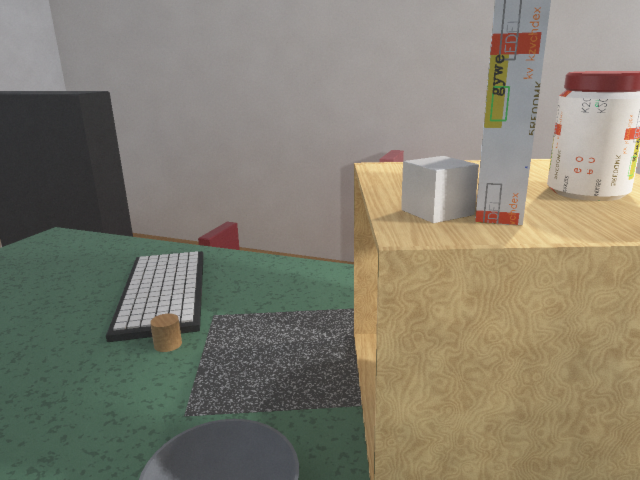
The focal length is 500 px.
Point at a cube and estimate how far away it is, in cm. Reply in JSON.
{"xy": [439, 188], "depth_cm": 38.6}
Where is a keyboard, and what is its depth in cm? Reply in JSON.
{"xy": [159, 295], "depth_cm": 81.5}
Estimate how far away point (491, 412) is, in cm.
38.8
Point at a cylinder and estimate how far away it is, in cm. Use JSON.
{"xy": [166, 332], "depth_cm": 67.3}
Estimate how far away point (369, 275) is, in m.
0.670
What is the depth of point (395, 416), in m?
0.390
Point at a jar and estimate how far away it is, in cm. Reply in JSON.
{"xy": [596, 136], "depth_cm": 42.1}
